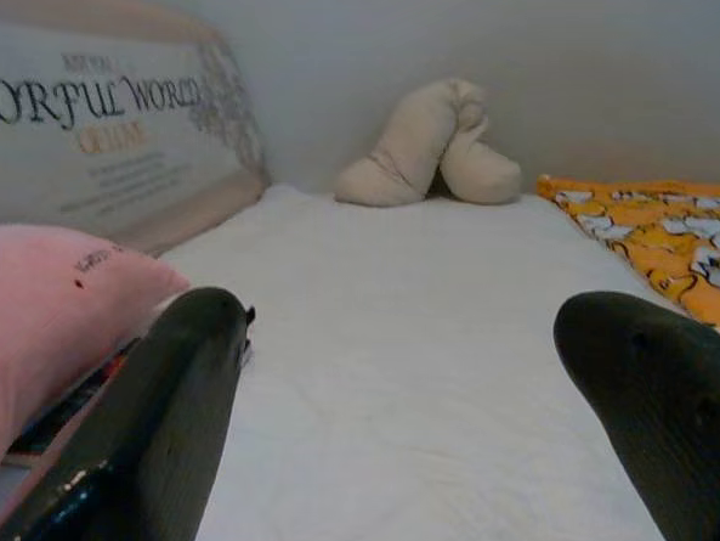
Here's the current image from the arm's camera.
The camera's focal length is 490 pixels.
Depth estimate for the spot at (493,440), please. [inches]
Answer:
Roughly 16.1 inches from the viewpoint.
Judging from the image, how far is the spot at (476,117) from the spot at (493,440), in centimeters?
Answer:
~91.8 centimeters
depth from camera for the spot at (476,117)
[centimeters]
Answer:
Depth: 115.8 centimeters.
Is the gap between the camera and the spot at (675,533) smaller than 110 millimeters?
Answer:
Yes.
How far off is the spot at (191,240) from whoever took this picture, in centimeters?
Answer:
Around 94.8 centimeters.
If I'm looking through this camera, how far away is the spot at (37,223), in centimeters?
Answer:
Estimated at 67.5 centimeters.
